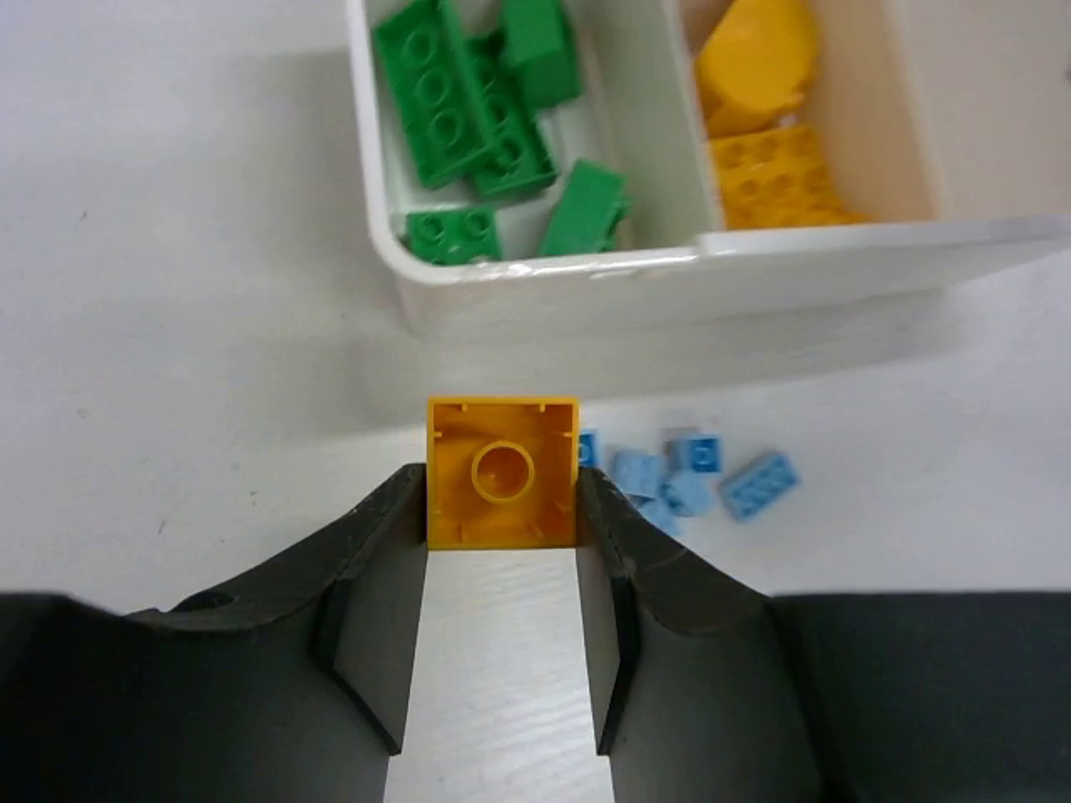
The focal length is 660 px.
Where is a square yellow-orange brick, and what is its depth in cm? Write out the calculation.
Location: (499, 452)
Edges: (502, 397), (502, 547)
Size in the image = 547 − 397 = 150 px
Actual size ≈ 3.1 cm
Depth = focal length × actual size ÷ size in the image = 660 × 3.1 ÷ 150 = 13.6 cm
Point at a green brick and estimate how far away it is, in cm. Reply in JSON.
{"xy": [422, 46], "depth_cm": 23.5}
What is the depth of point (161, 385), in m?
0.216
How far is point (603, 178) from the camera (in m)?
0.223
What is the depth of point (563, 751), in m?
0.228
